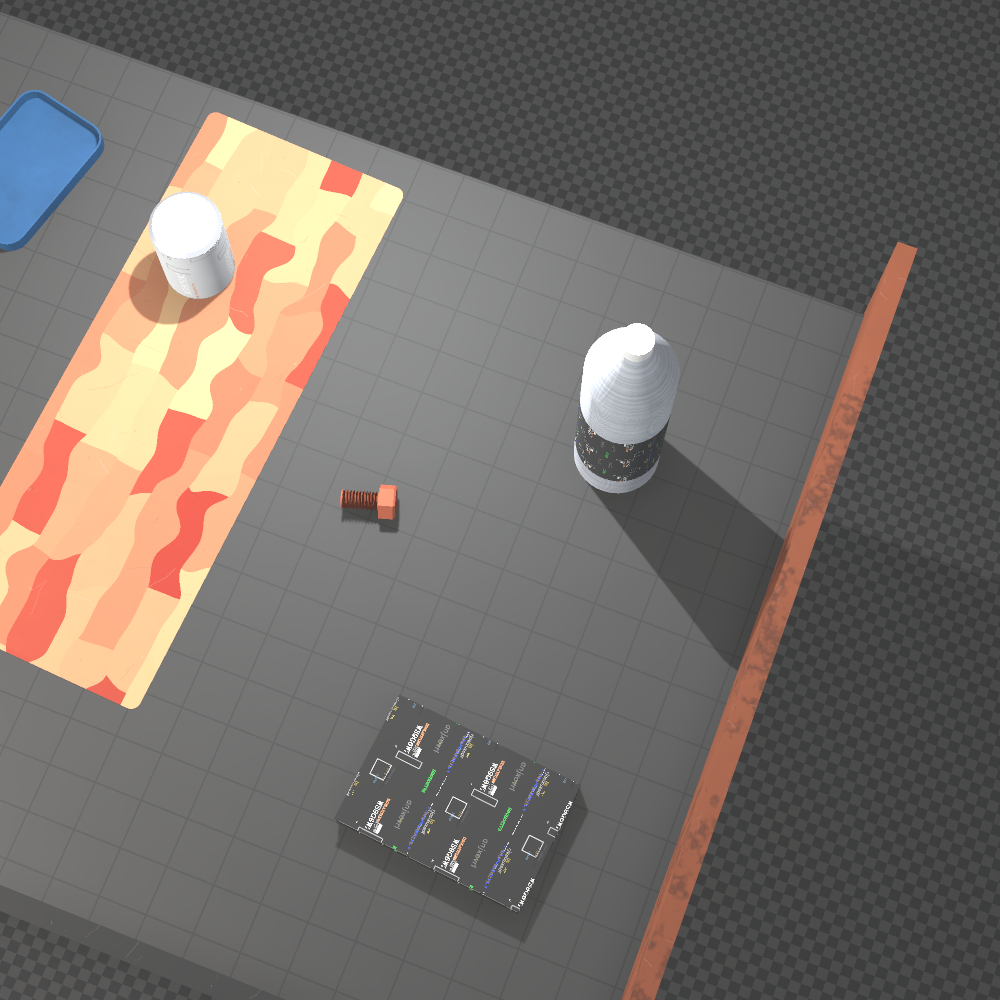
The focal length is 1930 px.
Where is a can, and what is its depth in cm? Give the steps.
Pixel: (192, 245)
Opposite edges: (158, 256), (226, 234)
Size in pixels = √((226 - 158)² + (256 - 234)²) = 71 px
Physical size ≈ 7.1 cm
Depth = focal length × physical size / size in pixels = 1930 × 7.1 / 71 = 193.0 cm
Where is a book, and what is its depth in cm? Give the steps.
Pixel: (458, 803)
Opposite edges: (366, 758), (549, 849)
Size in pixels = √((549 - 366)² + (849 - 758)²) = 204 px
Physical size ≈ 19.7 cm
Depth = focal length × physical size / size in pixels = 1930 × 19.7 / 204 = 186.4 cm
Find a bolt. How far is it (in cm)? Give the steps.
Pixel: (373, 501)
Opposite edges: (340, 502), (396, 502)
Size in pixels = 396 - 340 = 56 px
Physical size ≈ 5.8 cm
Depth = focal length × physical size / size in pixels = 1930 × 5.8 / 56 = 199.9 cm
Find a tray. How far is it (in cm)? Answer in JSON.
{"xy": [40, 162], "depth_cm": 207.3}
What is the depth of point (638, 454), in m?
1.855
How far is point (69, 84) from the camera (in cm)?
210.4
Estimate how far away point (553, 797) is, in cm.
185.4
